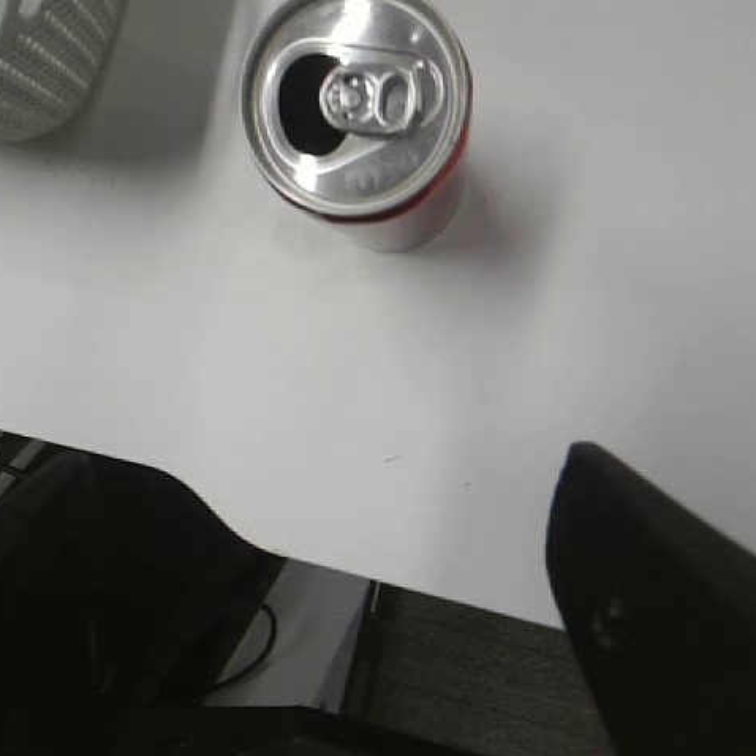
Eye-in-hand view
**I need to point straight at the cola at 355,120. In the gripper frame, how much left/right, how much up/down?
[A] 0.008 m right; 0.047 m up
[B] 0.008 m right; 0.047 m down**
A

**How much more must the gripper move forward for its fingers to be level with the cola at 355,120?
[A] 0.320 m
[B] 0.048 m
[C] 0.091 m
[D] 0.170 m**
C

